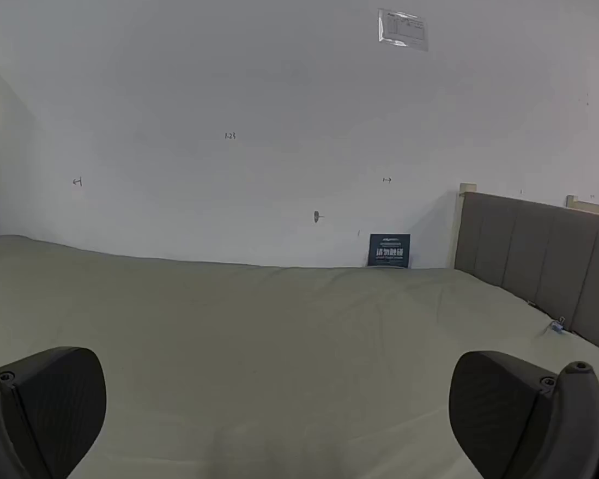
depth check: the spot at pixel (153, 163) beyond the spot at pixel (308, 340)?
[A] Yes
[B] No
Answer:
A
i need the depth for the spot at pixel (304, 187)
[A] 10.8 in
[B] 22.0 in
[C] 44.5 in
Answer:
C
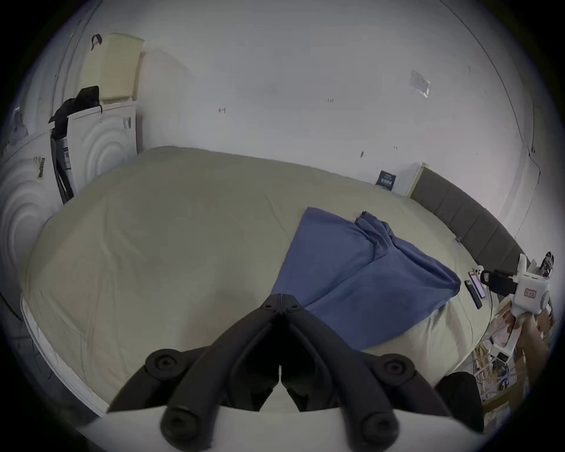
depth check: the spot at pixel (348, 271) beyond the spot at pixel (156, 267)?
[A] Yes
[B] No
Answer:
A
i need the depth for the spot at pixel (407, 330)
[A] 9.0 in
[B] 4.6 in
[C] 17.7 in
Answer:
A
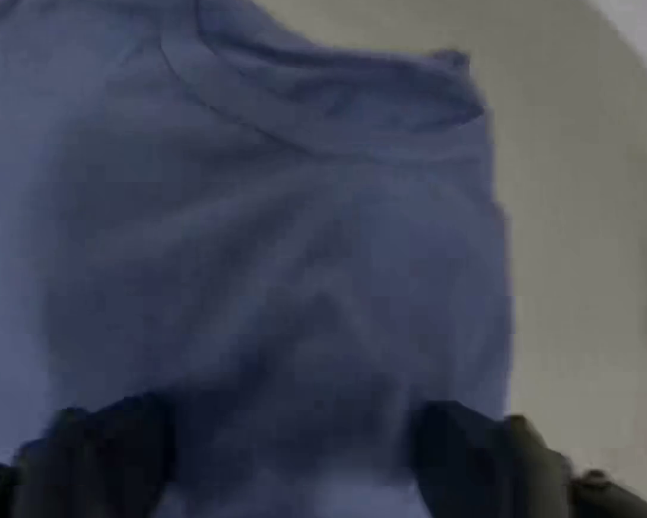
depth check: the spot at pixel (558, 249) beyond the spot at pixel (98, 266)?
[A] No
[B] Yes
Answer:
B
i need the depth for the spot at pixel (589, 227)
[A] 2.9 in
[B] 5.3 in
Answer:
B
